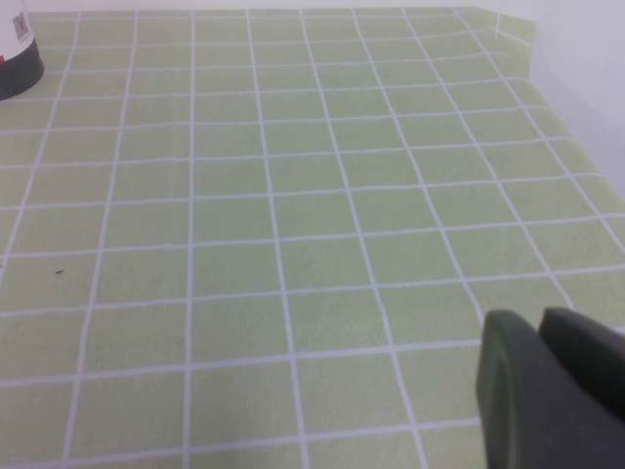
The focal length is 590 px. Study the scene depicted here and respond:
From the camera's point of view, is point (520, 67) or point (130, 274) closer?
point (130, 274)

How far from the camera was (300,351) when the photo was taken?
0.955ft

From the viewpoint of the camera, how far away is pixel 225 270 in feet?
1.075

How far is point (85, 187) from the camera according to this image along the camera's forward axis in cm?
37.3

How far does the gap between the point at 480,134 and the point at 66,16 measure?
366mm

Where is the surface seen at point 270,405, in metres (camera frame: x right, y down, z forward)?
(-0.015, 0.075, 0.270)

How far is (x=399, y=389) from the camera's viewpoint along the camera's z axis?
0.912ft

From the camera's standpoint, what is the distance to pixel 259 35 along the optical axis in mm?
515

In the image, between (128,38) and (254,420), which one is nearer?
(254,420)

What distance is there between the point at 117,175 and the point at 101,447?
186 mm

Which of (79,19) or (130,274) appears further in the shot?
(79,19)

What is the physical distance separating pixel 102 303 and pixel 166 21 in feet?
1.014

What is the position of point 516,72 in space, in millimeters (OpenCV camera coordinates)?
(180, -143, 502)

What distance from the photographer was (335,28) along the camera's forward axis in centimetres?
52.9

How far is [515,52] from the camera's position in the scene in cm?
52.8

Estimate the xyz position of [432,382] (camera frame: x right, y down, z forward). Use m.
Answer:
(0.061, 0.068, 0.282)

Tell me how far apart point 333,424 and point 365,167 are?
0.623 ft

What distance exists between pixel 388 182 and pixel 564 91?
21.1 centimetres

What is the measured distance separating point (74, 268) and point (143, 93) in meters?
0.177

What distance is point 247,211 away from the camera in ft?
1.189

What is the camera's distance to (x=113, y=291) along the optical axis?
314mm
